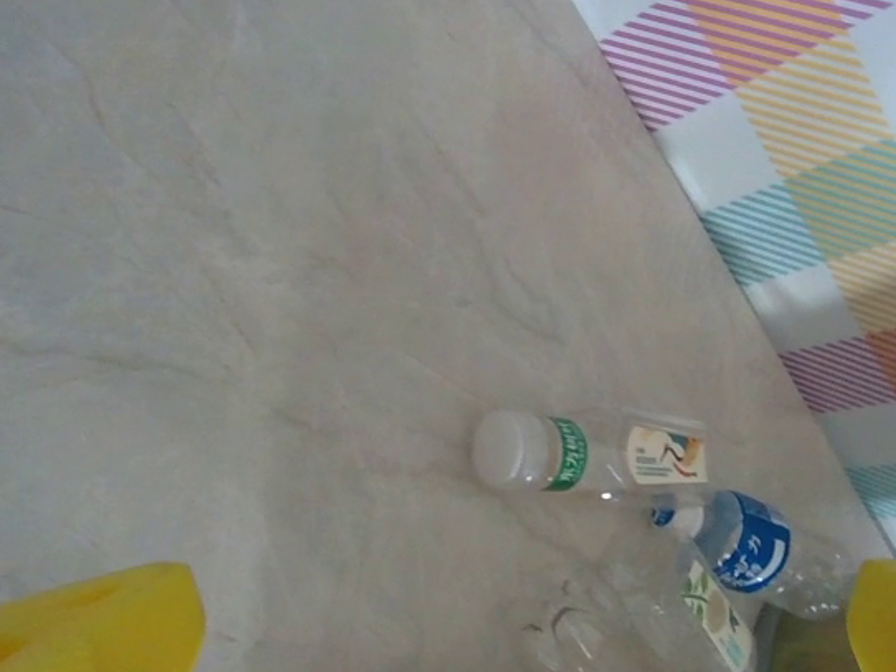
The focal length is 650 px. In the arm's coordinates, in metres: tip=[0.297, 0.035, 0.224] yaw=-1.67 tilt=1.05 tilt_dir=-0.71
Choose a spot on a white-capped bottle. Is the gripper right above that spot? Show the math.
White-capped bottle: pixel (586, 453)
Going straight down, the gripper lands at: (115, 585)
Error right in the image: about 0.196 m
Error up in the image: about 0.065 m
Image right, in the arm's axes = (cos(yaw), sin(yaw)) = (cos(-1.67), sin(-1.67)) = (-0.099, -0.995)
Image up, in the arm's axes = (-sin(yaw), cos(yaw)) = (0.995, -0.099)
Move = error right * image right + error up * image up = 0.196 * (-0.099, -0.995) + 0.065 * (0.995, -0.099) = (0.045, -0.201) m
Target = tip + move = (0.297, 0.035) + (0.045, -0.201) = (0.342, -0.166) m
Length of the move = sqrt(0.045^2 + (-0.201)^2) = 0.206 m
Lined up (within 0.02 m)? 0.206 >= 0.02, so no
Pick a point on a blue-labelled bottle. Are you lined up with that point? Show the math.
Blue-labelled bottle: pixel (751, 544)
Going straight down, the gripper lands at: (115, 585)
Error right in the image: about 0.355 m
Error up in the image: about 0.022 m
Image right, in the arm's axes = (cos(yaw), sin(yaw)) = (cos(-1.67), sin(-1.67)) = (-0.099, -0.995)
Image up, in the arm's axes = (-sin(yaw), cos(yaw)) = (0.995, -0.099)
Move = error right * image right + error up * image up = 0.355 * (-0.099, -0.995) + 0.022 * (0.995, -0.099) = (-0.013, -0.355) m
Target = tip + move = (0.297, 0.035) + (-0.013, -0.355) = (0.284, -0.320) m
Length of the move = sqrt((-0.013)^2 + (-0.355)^2) = 0.355 m
Lined up (within 0.02 m)? 0.355 >= 0.02, so no
